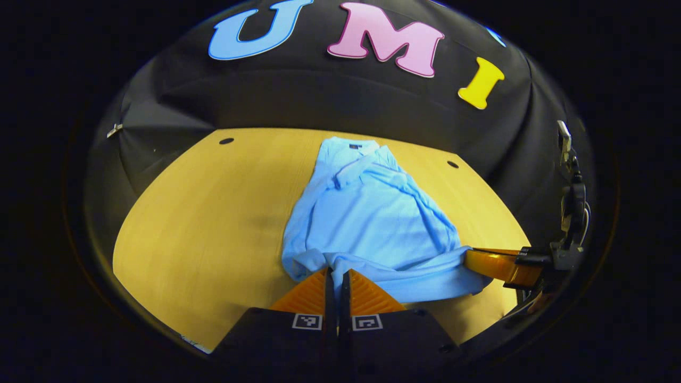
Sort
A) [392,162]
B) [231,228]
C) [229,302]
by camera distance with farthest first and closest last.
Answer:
1. [392,162]
2. [231,228]
3. [229,302]

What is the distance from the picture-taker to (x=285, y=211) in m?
0.27

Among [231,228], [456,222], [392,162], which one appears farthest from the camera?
[392,162]

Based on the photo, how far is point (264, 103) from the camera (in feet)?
1.48

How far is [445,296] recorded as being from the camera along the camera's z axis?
0.14 meters

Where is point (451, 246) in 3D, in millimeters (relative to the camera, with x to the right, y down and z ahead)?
(189, 102, 249)

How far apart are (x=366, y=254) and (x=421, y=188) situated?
9.86 inches

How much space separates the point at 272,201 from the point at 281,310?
23.8cm

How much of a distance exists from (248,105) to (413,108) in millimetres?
566

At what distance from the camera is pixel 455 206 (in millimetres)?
351

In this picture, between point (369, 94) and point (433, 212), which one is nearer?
point (433, 212)

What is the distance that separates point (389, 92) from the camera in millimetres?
441

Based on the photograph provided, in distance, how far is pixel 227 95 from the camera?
37.4 centimetres

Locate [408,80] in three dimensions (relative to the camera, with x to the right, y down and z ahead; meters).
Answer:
(0.203, -0.411, 0.399)

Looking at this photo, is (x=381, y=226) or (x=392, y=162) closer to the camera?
(x=381, y=226)

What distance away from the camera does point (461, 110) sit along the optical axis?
1.575 feet

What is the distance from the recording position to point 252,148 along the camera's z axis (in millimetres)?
419

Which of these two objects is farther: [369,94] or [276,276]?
[369,94]

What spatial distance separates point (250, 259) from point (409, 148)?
61.9 cm

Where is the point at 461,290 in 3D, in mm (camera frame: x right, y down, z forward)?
(149, 137, 145)

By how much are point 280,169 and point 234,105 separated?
0.38m

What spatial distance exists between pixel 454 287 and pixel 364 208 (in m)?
0.20

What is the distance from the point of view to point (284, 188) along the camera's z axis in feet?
1.03
